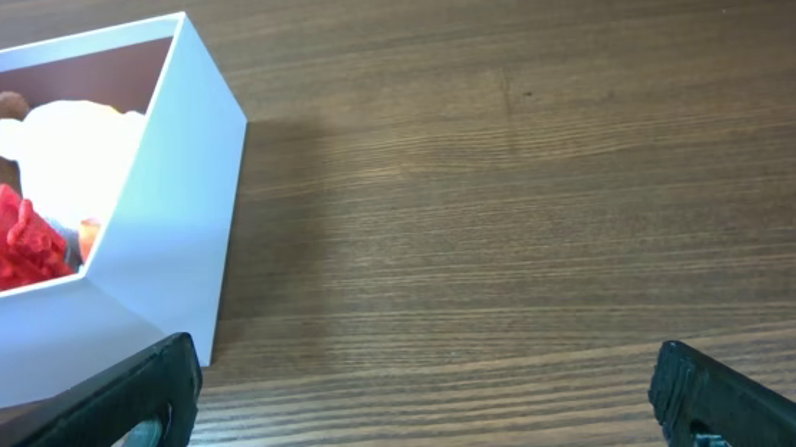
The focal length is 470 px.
Prompt: Depth to the red toy car at column 22, row 246, please.
Response: ~7.7 inches

Prompt: Please report the distance between the lens and the brown plush at column 5, row 107.
Response: ~11.1 inches

Prompt: Where is the red toy car at column 22, row 246 left-right relative to the gripper fingers, and how far?
Response: 6.9 inches left

Prompt: Left or right: which way must the jaws travel to line up with the brown plush at column 5, row 107?
Response: Left

